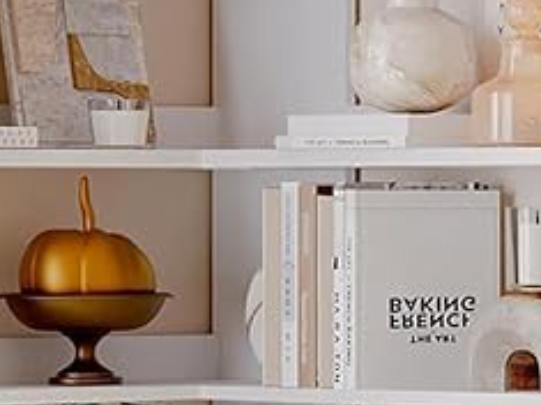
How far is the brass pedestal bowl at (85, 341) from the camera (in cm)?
704.8
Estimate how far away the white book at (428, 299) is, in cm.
696.6
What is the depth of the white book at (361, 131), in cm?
688.4
